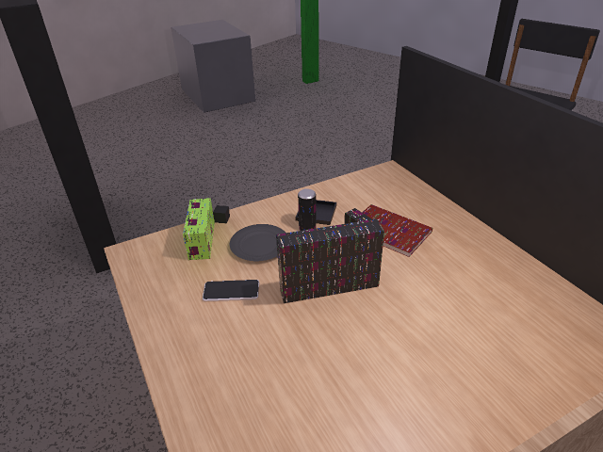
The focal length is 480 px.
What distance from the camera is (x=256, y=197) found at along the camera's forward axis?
2.856 meters

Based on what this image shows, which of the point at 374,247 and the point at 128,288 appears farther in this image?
the point at 128,288

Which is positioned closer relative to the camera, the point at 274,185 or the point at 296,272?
the point at 296,272

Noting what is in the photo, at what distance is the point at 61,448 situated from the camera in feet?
5.333

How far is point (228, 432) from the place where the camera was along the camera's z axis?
950mm

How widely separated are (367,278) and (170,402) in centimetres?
56.1

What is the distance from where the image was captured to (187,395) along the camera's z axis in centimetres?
102.1

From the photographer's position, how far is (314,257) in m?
1.160

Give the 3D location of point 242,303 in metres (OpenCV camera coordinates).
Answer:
(-0.152, 0.201, 1.234)

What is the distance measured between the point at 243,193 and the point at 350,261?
178.7 centimetres

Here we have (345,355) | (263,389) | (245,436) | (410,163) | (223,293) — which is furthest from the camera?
(410,163)

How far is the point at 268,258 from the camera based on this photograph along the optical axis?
135.5 centimetres

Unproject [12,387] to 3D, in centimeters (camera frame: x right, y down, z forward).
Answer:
(-110.5, 61.9, 182.6)

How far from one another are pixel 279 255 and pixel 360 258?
20.5cm

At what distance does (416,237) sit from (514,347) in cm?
42.3

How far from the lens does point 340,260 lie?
1185mm

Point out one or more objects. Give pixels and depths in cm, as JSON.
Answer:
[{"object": "block", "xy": [221, 214], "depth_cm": 149.9}, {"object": "book", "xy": [399, 230], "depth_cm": 144.3}, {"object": "can", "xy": [306, 209], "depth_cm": 140.8}, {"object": "box", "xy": [330, 260], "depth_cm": 117.7}]

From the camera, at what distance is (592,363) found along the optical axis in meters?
1.062
